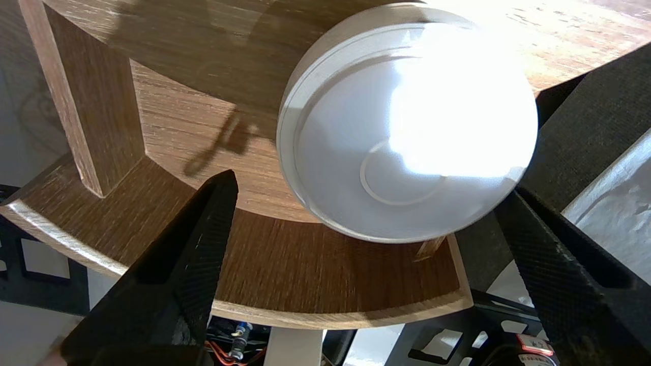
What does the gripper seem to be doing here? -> Reaching for or handling a round white object
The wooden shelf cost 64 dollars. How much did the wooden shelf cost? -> 64 dollars
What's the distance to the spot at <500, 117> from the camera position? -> Roughly 3.5 in.
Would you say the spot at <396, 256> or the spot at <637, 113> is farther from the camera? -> The spot at <637, 113>.
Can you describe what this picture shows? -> A close-up view from a gripper with black fingers shows a round white object with a bright glare beside curved brown wooden shelving.
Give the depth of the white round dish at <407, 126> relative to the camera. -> Roughly 3.6 in.
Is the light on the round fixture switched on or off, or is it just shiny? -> Unclear; one side is glaring bright
